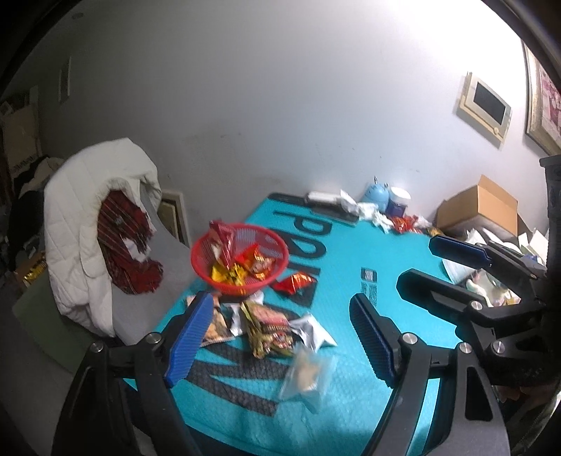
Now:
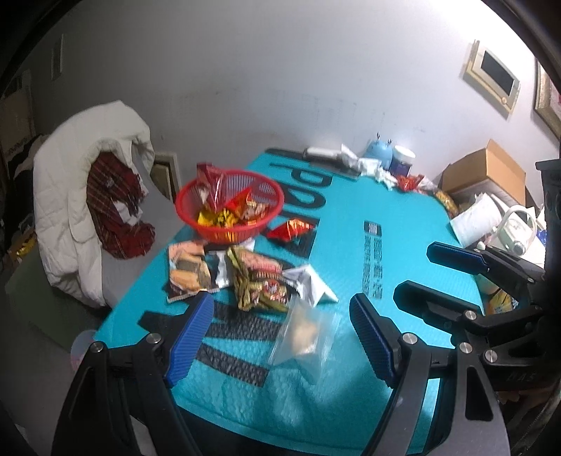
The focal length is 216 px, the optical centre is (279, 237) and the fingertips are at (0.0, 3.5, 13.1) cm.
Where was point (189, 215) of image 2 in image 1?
[204, 270]
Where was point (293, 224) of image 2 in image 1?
[297, 278]
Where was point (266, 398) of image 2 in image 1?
[276, 425]
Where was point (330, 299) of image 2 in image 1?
[329, 344]
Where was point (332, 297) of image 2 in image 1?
[331, 343]
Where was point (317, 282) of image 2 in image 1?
[318, 331]
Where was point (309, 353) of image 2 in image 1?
[312, 389]
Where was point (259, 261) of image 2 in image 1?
[269, 315]
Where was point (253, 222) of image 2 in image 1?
[261, 275]
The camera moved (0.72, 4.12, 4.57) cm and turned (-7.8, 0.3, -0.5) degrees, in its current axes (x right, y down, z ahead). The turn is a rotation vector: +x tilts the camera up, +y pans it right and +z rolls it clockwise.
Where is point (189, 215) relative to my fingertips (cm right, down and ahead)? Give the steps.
Match in image 1: (204, 270)
Lens distortion: too large to triangulate
Depth by eye ≈ 33.6 cm
Right of the camera ≈ -15.0 cm
Down from the camera ≈ -3.6 cm
Offset = (right, down, depth) − fingertips = (-15.0, -3.6, 33.6) − (0.0, 3.5, 13.1) = (-15.0, -7.1, 20.5) cm
Between the fingers? no
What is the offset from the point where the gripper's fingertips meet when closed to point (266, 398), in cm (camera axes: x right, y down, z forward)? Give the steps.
Match in image 1: (276, 425)
Lens distortion: too large to triangulate
Depth by eye ≈ 17.8 cm
Right of the camera ≈ -1.4 cm
Down from the camera ≈ 16.8 cm
Offset = (right, down, depth) − fingertips = (-1.4, 16.8, 17.8) − (0.0, 3.5, 13.1) = (-1.4, 13.3, 4.7) cm
Between the fingers? no
